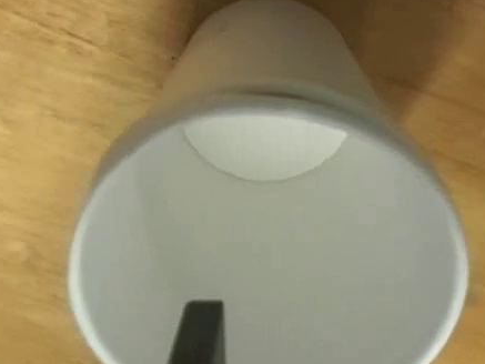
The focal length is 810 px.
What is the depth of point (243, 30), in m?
0.216
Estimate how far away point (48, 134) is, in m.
0.285
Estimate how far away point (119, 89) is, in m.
0.276
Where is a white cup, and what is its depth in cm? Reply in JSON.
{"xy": [270, 208], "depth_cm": 27.1}
